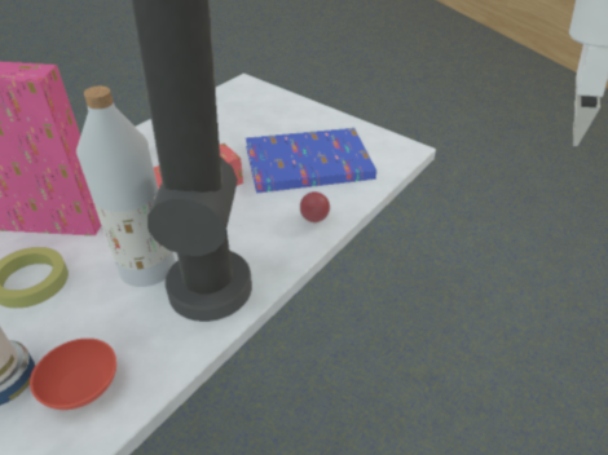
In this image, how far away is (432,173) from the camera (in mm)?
2281

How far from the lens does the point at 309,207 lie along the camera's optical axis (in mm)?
905

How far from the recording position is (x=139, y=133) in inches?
27.65

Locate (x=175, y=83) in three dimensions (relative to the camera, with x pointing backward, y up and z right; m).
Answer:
(-0.547, 0.150, -0.133)

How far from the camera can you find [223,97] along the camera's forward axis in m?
1.290

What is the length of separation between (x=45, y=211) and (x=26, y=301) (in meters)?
0.165

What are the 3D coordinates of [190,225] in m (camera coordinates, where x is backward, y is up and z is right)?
(-0.660, 0.003, -0.141)

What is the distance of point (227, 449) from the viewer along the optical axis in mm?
1367

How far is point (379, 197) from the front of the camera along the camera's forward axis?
3.281ft

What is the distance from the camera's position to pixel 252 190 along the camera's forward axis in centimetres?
101.3

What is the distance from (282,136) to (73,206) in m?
0.442

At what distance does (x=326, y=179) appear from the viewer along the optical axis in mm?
1016

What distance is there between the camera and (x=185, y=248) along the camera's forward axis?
27.09 inches

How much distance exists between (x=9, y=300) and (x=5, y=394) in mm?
164

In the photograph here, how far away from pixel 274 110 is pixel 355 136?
0.235 m

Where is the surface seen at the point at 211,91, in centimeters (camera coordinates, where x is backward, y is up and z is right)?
(-58.1, 15.2, -10.2)
